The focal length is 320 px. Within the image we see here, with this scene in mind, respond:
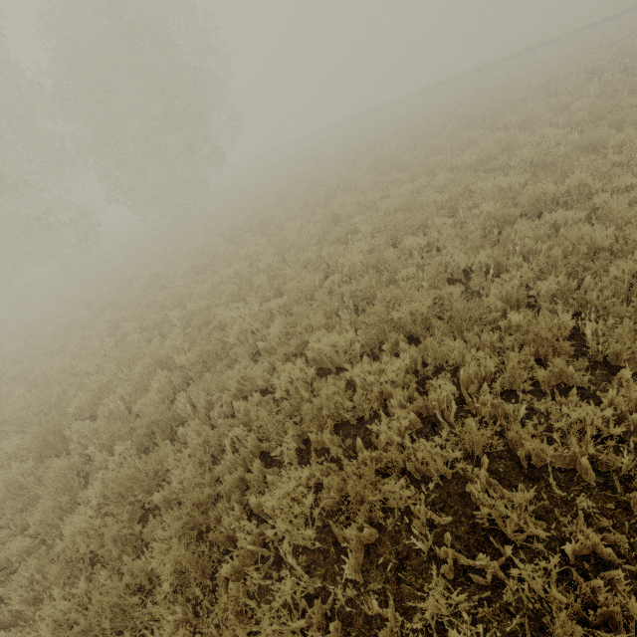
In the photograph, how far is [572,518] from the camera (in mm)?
2645

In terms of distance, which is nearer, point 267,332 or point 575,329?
point 575,329

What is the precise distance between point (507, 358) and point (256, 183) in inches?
868

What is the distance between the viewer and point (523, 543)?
100 inches

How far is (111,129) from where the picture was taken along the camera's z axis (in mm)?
18547

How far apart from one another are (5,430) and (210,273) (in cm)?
568

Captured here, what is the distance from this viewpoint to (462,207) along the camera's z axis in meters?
7.70

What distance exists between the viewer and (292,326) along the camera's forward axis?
6336mm

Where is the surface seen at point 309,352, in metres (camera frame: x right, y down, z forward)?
(-0.15, 0.56, 5.21)

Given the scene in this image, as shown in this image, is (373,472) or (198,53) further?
(198,53)

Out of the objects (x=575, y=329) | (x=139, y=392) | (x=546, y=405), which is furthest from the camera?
(x=139, y=392)

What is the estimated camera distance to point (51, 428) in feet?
18.8

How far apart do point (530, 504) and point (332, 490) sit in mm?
1813

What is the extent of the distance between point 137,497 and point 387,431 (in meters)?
3.37

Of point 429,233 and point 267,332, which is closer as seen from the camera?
point 267,332

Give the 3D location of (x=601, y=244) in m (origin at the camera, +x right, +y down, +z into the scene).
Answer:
(4.06, -1.06, 4.56)

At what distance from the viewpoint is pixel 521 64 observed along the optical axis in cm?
2259

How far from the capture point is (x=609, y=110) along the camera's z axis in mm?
8891

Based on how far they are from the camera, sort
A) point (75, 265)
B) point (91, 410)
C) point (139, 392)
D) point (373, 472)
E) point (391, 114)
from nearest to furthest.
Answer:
point (373, 472), point (139, 392), point (91, 410), point (75, 265), point (391, 114)

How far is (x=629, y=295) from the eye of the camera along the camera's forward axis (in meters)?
4.00

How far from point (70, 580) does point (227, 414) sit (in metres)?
2.45

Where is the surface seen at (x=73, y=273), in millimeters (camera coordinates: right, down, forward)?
(-15346, -2833, 19922)
